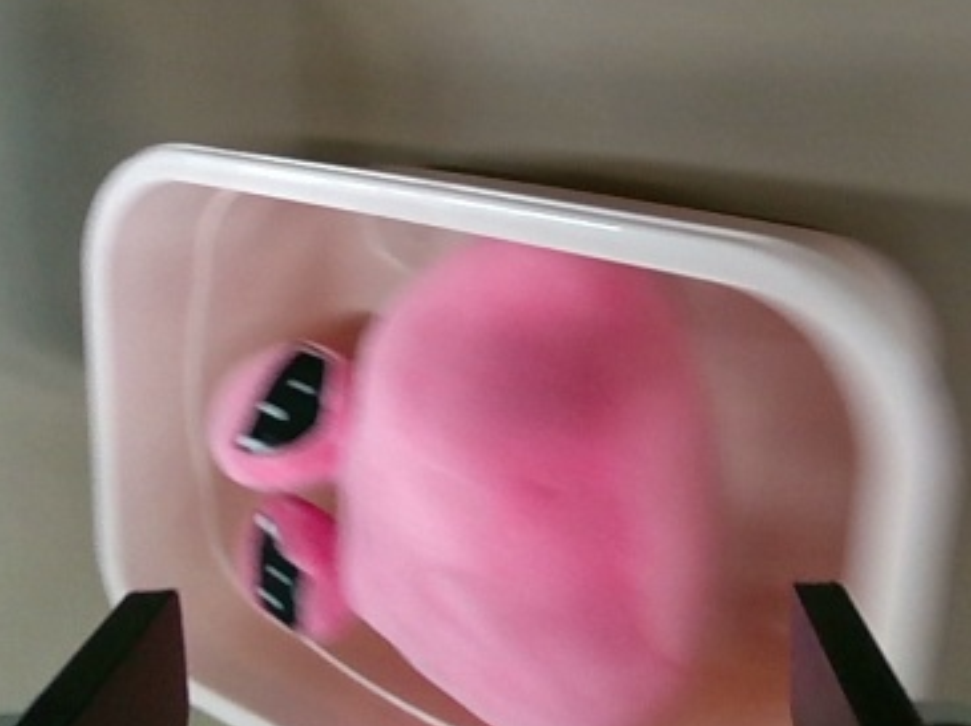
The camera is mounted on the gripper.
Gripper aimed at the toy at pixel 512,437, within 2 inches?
Yes.
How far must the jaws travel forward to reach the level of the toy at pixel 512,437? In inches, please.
6.9
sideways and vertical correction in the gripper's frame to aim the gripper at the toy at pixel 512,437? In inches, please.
left 0.1, then down 1.2
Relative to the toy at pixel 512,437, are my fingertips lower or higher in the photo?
Lower.
